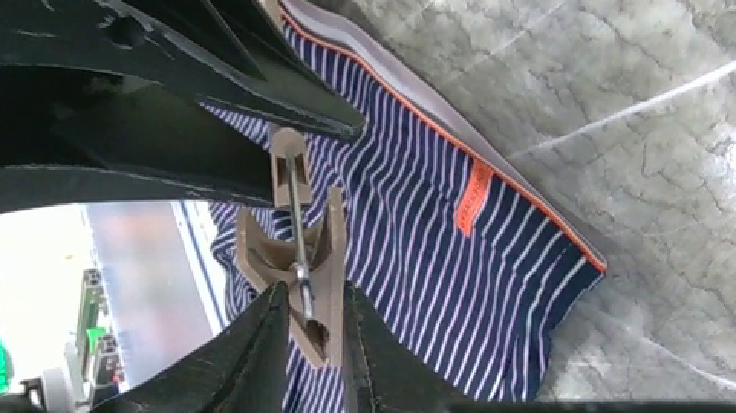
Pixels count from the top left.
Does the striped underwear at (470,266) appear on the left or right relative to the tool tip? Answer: I'd say right.
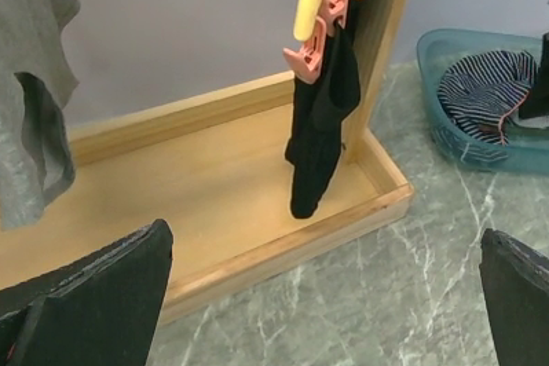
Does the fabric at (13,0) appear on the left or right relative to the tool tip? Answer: I'd say left.
